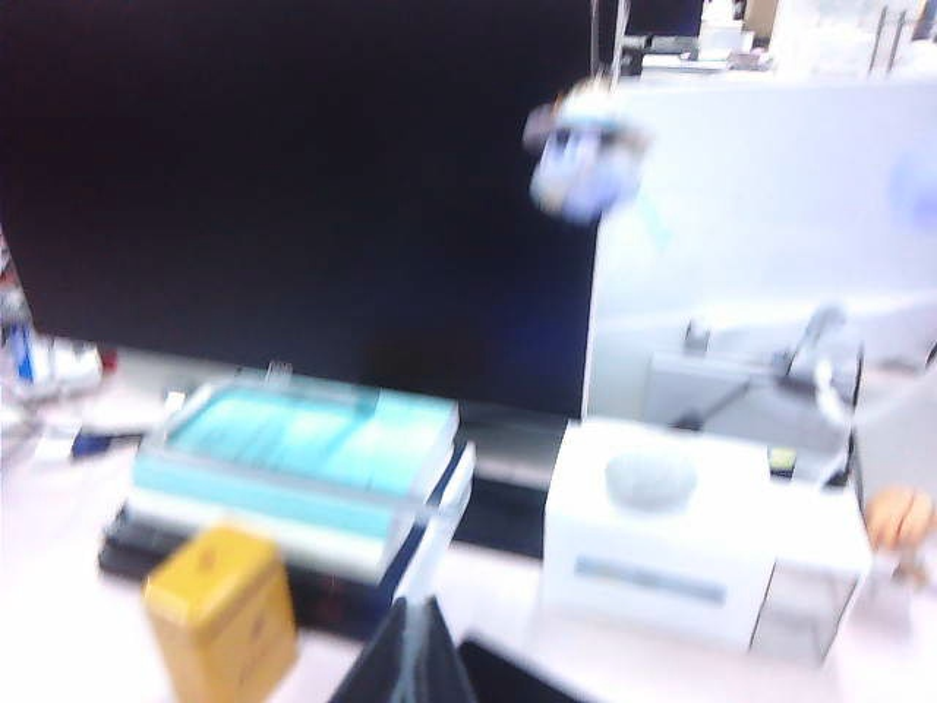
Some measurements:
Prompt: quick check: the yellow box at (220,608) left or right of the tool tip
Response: I'm going with left.

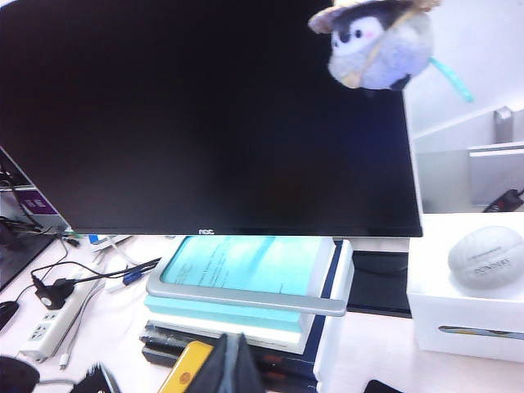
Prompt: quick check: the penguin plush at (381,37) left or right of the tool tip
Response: I'm going with right.

